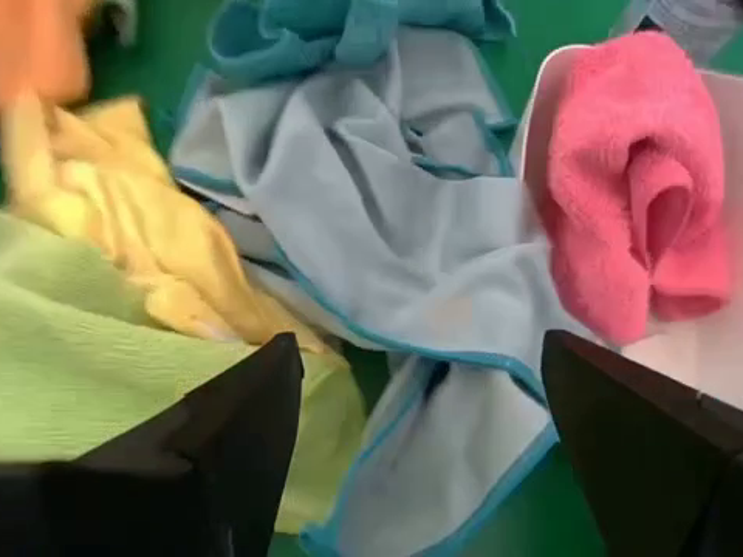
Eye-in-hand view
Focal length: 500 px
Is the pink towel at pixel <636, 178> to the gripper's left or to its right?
right
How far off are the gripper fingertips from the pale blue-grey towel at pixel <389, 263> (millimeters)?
167mm
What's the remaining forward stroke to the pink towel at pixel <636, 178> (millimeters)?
128mm
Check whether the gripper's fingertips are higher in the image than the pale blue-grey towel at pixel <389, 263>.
no
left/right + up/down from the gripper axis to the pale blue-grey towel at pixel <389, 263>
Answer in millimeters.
left by 1mm, down by 34mm
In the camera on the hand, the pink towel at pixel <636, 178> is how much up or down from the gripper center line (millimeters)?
up by 18mm
